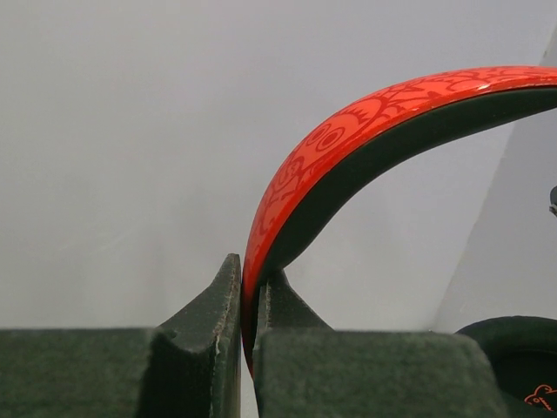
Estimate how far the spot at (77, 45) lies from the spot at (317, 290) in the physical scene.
Roughly 0.365 meters

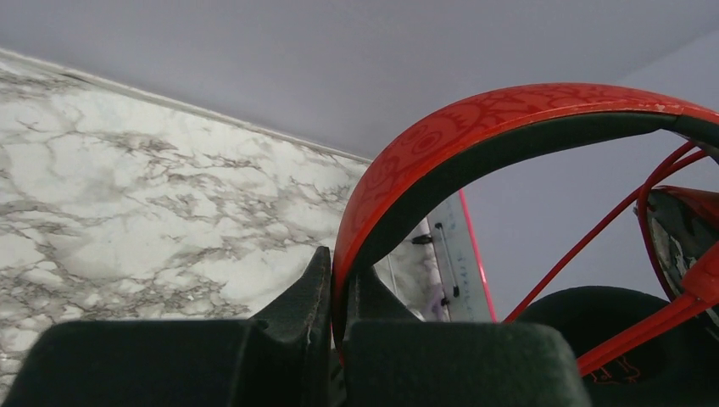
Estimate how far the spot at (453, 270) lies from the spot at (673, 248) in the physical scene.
Roughly 0.615 meters

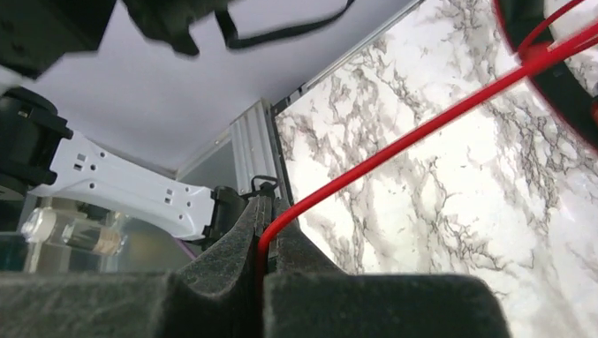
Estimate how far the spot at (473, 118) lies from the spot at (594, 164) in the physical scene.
Roughly 0.131 meters

